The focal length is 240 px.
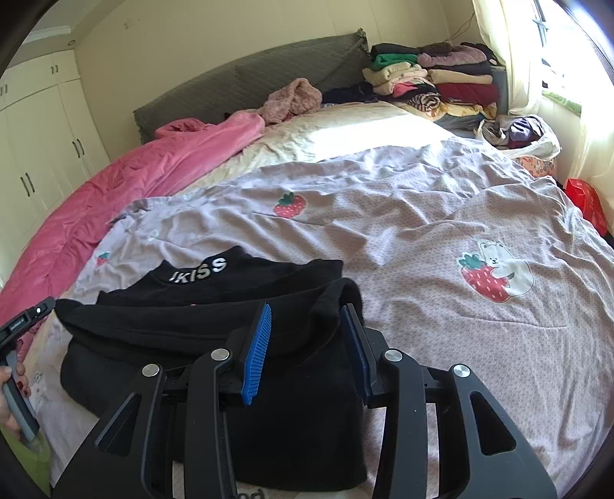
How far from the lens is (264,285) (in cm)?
24.4

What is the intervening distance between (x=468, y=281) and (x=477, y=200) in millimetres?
140

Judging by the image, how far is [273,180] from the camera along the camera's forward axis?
0.49 m

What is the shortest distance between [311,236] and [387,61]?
1.57 metres

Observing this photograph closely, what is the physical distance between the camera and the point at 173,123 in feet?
3.70

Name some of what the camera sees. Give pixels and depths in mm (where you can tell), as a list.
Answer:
- red bag [587, 200]
- grey headboard [250, 84]: 1504 mm

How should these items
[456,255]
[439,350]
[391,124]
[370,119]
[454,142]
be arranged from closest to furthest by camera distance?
[439,350] → [456,255] → [454,142] → [391,124] → [370,119]

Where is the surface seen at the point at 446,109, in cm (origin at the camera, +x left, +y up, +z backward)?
(-86.9, 87.4, -105.7)

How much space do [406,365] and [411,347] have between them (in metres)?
0.12

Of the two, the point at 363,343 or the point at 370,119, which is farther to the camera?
the point at 370,119

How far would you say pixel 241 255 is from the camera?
0.30m

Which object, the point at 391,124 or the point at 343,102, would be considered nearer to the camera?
the point at 391,124

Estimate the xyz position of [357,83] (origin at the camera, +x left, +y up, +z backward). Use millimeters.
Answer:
(-411, 1320, -1467)

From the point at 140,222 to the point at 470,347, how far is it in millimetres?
793

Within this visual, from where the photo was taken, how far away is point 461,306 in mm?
177

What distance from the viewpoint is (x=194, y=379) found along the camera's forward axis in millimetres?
61

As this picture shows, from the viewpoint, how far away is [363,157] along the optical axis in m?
0.47

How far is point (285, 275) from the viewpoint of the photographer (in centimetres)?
24.6
